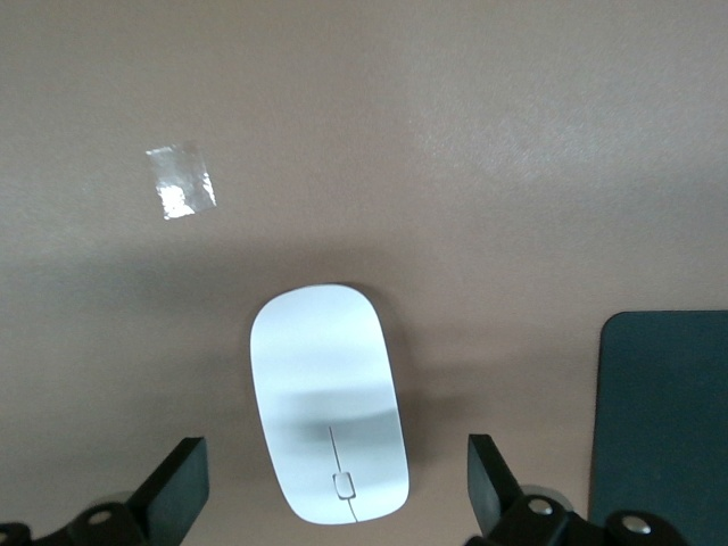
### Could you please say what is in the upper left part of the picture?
It is a small, shiny, clear piece that looks like tape or plastic film.

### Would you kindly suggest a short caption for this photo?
Gripper's view of a tan surface

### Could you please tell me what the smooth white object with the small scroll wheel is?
A computer mouse

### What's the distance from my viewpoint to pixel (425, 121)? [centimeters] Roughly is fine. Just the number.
18

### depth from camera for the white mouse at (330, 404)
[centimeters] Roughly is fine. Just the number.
19

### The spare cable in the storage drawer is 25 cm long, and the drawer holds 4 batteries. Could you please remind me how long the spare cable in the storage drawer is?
The spare cable is 25 cm long.

